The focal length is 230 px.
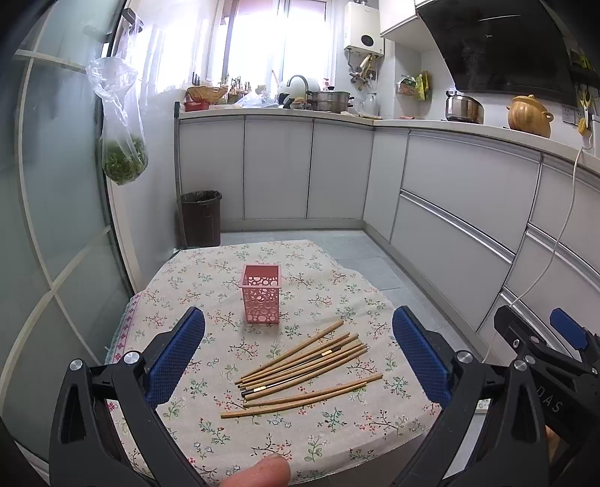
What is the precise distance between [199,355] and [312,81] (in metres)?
1.864

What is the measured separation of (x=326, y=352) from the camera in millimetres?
394

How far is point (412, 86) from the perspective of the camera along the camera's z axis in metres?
1.316

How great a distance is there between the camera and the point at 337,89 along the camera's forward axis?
1.641 m

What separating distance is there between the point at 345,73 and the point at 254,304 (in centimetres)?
202.7

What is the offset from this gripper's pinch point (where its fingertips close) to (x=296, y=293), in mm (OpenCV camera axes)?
(-9, 83, 429)

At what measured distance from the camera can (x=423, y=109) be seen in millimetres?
1456

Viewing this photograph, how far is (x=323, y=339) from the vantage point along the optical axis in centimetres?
42.9

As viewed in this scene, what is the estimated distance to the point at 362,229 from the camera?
1.658 meters

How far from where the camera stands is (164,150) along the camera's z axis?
0.962 meters

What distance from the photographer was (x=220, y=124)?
116.1 cm

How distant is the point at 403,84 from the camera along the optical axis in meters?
1.323

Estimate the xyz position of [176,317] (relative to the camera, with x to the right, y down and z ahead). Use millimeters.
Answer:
(-274, 161, 442)

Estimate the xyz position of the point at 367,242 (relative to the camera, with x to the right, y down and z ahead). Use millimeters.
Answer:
(441, -18, 1477)

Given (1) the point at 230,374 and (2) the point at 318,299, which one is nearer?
(1) the point at 230,374

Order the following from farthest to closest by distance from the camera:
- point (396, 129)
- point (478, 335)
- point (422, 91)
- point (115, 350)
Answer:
1. point (422, 91)
2. point (396, 129)
3. point (478, 335)
4. point (115, 350)

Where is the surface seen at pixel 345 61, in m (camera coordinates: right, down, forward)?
(0.398, -1.596, 1.514)

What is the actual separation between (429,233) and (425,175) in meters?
0.273

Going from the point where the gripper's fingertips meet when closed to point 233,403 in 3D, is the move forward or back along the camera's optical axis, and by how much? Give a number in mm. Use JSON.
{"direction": "forward", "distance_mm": 158}

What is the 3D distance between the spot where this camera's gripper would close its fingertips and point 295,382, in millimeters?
281

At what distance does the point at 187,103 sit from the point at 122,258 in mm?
1172

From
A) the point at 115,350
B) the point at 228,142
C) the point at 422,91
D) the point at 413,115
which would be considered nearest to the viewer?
the point at 115,350

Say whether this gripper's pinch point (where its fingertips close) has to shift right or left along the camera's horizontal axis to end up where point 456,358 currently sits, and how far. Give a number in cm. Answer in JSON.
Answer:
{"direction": "right", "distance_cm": 5.7}

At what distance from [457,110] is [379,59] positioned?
3.786 ft

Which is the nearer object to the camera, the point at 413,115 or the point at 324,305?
the point at 324,305

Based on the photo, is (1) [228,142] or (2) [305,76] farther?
(2) [305,76]

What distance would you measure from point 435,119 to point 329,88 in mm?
848
